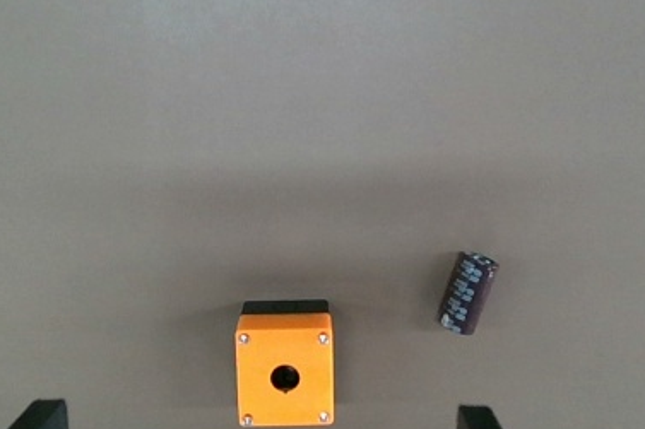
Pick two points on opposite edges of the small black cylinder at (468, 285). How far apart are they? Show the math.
Actual span ≈ 6.9 cm
Edge pixels: (452, 332), (480, 253)
Apparent span = √((480 − 452)² + (332 − 253)²) = 84 px
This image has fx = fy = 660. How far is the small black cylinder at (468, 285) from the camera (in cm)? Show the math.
Distance = focal length × actual span ÷ apparent span = 660 × 6.9 ÷ 84 = 54.2 cm
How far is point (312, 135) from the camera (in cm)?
52.7
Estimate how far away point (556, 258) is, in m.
0.549
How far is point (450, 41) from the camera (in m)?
0.515
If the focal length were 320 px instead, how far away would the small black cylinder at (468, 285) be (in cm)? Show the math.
Distance = focal length × actual span ÷ apparent span = 320 × 6.9 ÷ 84 = 26.3 cm
